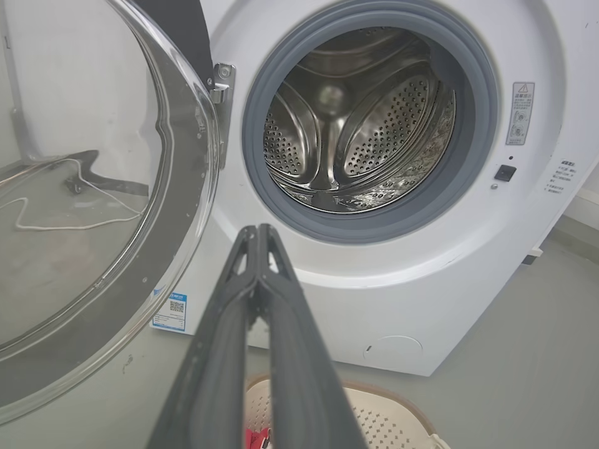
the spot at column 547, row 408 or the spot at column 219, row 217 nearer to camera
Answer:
the spot at column 219, row 217
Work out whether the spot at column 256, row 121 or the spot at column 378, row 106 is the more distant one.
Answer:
the spot at column 378, row 106
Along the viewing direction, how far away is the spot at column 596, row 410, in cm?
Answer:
76.0 centimetres
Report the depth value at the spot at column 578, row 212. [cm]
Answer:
156.4 centimetres
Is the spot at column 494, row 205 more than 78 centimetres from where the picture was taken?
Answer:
no
